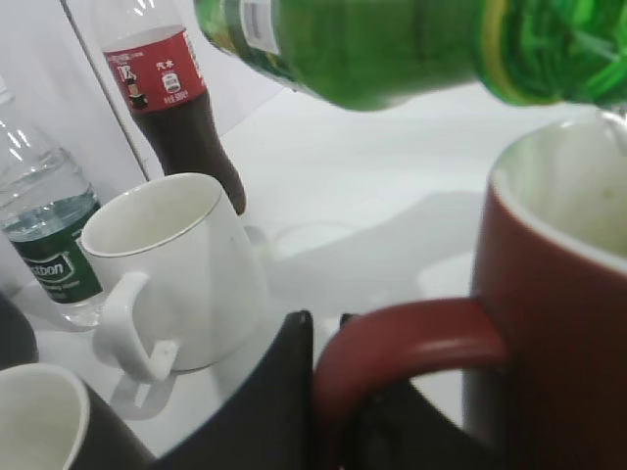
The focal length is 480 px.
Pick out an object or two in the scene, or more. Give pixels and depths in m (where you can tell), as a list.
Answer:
- white mug (171,264): 0.249 m
- cup (559,294): 0.064 m
- cola bottle (181,109): 0.356 m
- sprite (392,48)

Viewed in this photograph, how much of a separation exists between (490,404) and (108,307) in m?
0.192

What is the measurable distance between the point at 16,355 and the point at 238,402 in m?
0.282

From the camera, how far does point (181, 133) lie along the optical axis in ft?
1.201

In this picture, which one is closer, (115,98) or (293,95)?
(115,98)

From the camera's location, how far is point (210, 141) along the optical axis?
385 millimetres

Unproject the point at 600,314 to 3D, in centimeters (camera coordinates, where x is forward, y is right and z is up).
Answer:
(6.0, 3.5, -1.2)

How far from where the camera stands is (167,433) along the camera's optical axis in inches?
9.87

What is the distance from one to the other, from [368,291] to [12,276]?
297 mm

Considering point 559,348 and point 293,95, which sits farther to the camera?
point 293,95

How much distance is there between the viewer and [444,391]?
0.237m

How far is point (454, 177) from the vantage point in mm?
396

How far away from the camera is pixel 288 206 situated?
0.416 m

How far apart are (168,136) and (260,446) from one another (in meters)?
0.329

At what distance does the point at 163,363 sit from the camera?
252mm

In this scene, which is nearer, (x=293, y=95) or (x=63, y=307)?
(x=63, y=307)

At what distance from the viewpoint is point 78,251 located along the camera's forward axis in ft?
1.016

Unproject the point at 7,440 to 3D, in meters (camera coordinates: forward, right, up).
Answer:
(0.195, -0.123, -0.089)
